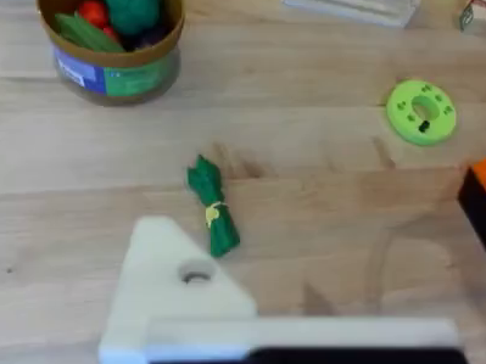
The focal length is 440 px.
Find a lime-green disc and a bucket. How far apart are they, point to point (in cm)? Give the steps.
Lime-green disc: at (420, 106), depth ~ 57.9 cm
Bucket: at (111, 78), depth ~ 44.0 cm
Difference across the image ~ 35.9 cm
Depth difference = 57.9 - 44.0 = 13.9 cm
Total distance = sqrt(difference across the image**2 + depth difference**2) = sqrt(35.9**2 + 13.9**2) = 38.5 cm
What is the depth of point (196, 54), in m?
0.550
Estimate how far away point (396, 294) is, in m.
0.463
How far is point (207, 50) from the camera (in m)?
0.556
